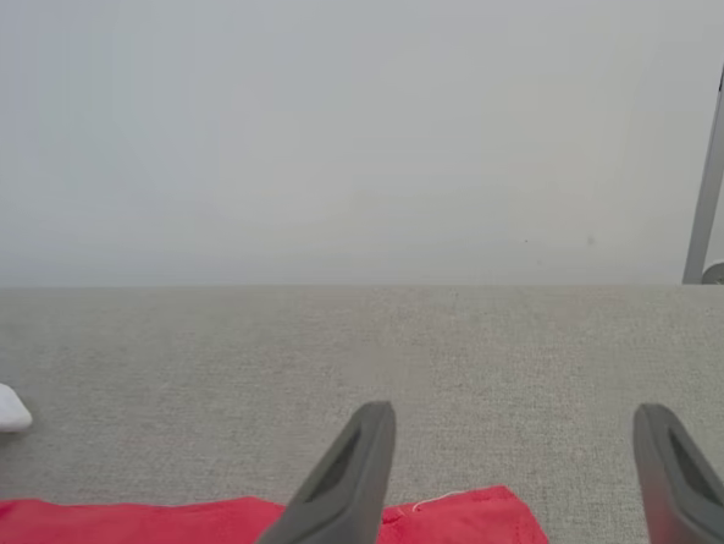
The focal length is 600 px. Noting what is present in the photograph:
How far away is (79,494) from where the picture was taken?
1.002 feet

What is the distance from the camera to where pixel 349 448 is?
94 mm

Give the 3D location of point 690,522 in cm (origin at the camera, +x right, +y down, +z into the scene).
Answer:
(4.2, 3.3, 7.0)

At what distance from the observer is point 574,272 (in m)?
0.60

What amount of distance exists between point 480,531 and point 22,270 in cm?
64.6

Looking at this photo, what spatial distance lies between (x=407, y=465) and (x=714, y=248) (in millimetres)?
531

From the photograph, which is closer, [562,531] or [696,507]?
[696,507]

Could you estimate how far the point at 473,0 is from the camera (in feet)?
1.67

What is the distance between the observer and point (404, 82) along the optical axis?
55.4 centimetres

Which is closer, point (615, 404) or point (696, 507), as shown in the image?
point (696, 507)

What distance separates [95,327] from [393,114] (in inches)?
11.80

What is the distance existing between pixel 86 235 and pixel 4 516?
17.52 inches

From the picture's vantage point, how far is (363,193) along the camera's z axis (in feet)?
2.01

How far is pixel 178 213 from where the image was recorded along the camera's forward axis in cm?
66.2

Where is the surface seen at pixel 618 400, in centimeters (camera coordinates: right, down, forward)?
(13.6, 6.9, 30.0)

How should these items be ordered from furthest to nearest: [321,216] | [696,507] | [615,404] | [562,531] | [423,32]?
[321,216], [423,32], [615,404], [562,531], [696,507]

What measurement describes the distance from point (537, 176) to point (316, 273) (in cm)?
25.2

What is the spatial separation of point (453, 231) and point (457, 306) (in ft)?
0.72

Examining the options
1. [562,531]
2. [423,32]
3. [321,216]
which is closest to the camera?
[562,531]

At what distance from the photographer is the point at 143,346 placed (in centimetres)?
41.0

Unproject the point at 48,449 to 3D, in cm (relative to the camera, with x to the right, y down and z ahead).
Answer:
(-15.6, 9.0, 33.8)

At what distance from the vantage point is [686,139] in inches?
20.54

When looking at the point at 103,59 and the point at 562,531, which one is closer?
the point at 562,531
